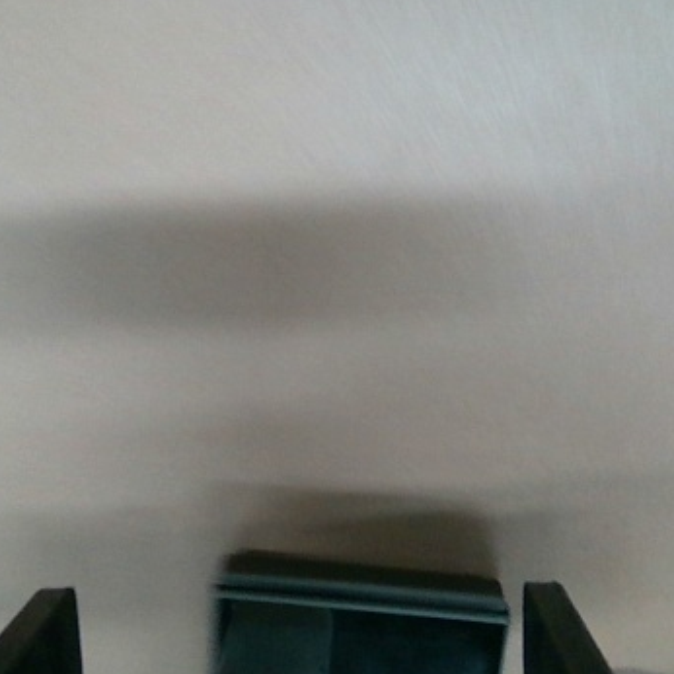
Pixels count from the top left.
[request] Q: how far are the fingertips from the phone?
[reply] ~1 inch
